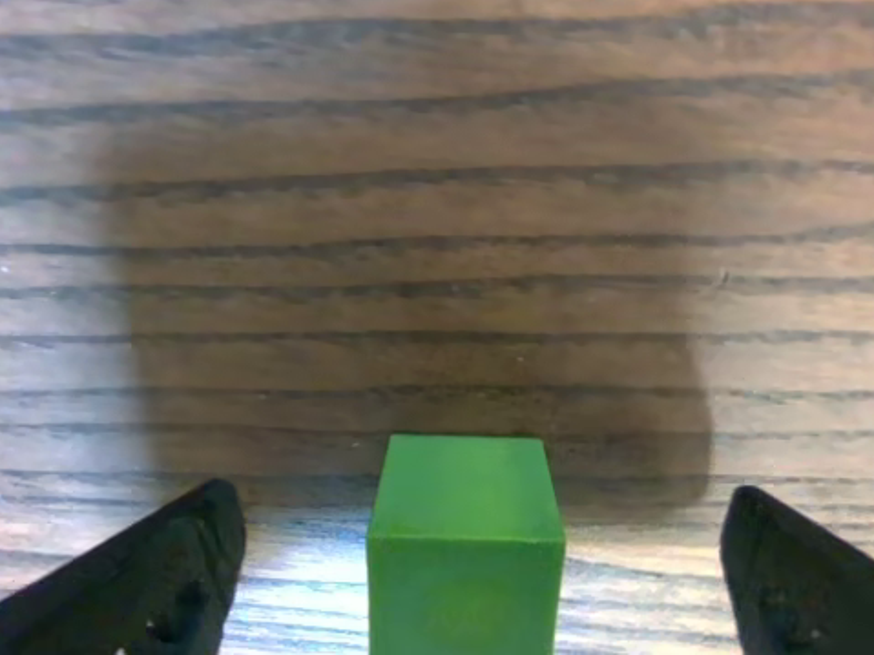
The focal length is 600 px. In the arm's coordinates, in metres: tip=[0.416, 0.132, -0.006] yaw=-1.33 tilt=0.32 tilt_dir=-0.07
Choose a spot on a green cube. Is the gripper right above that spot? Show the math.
Green cube: pixel (466, 542)
Where the gripper would land: (485, 509)
Offset right in the image ≈ -0.002 m
Offset up in the image ≈ 0.007 m, after correcting for the viewing angle (in raw pixels, the point is below the landing spot)
Image right, in the arm's axes = (cos(yaw), sin(yaw)) = (cos(-1.33), sin(-1.33)) = (0.238, -0.971)
Image up, in the arm's axes = (-sin(yaw), cos(yaw)) = (0.971, 0.238)
Move = offset right × image right + offset up × image up = -0.002 × (0.238, -0.971) + 0.007 × (0.971, 0.238) = (0.006, 0.004) m
New position = tip + move = (0.416, 0.132) + (0.006, 0.004) = (0.422, 0.136) m
Distance to move = √(0.006² + 0.004²) = 0.007 m
Lined up (within 0.02 m)? 0.007 < 0.02, so yes
